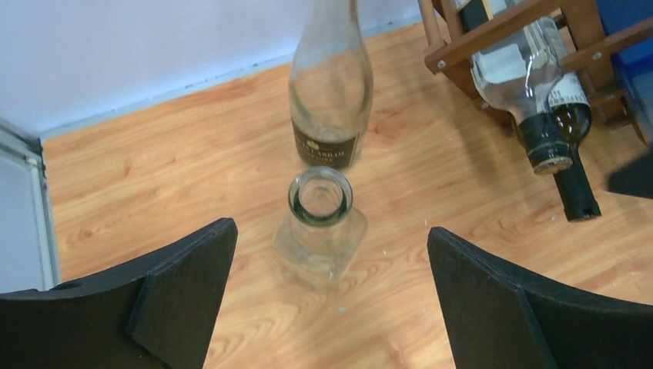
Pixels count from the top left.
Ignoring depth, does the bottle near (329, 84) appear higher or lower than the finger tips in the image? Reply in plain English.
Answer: In the image, the bottle near (329, 84) appears higher than the finger tips.
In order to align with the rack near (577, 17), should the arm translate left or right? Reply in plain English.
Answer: The rack near (577, 17) lies to the gripper's right.
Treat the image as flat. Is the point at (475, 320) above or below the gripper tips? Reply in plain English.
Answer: In the image, the point at (475, 320) is below the gripper tips.
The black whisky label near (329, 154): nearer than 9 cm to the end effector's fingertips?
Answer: No.
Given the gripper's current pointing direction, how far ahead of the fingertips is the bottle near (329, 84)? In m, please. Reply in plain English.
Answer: Looking down the gripper's axis, the fingertips are behind the bottle near (329, 84) by 0.157 m.
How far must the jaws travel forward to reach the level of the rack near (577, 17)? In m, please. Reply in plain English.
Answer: Moving straight along its axis, the tool tip reaches the level of the rack near (577, 17) after 0.206 m.
